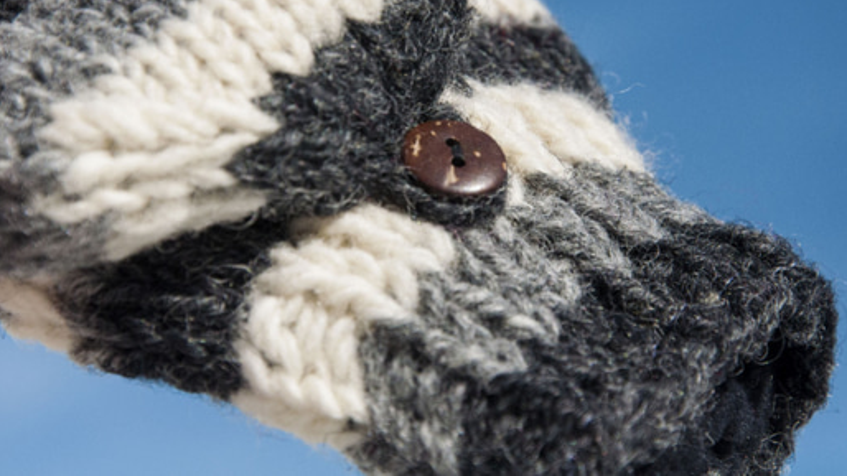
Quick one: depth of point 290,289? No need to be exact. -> 212 millimetres
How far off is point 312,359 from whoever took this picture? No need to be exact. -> 209 millimetres
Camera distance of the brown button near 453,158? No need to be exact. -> 226 millimetres
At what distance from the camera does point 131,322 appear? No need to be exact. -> 217 millimetres
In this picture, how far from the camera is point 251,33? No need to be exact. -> 206 millimetres
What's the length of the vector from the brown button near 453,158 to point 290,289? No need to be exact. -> 36 millimetres
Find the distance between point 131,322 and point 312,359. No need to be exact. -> 32 millimetres
